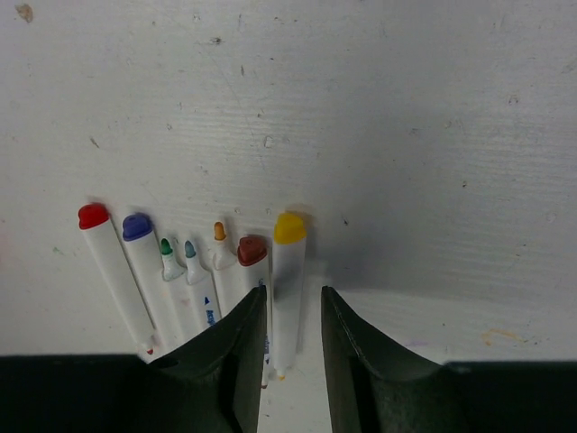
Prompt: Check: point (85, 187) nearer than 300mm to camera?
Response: Yes

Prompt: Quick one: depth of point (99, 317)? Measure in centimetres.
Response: 22.8cm

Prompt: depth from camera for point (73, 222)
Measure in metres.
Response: 0.179m

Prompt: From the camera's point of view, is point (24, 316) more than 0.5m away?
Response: No

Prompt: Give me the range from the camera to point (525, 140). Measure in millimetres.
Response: 100mm

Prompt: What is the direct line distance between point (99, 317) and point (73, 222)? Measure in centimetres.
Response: 8.0cm

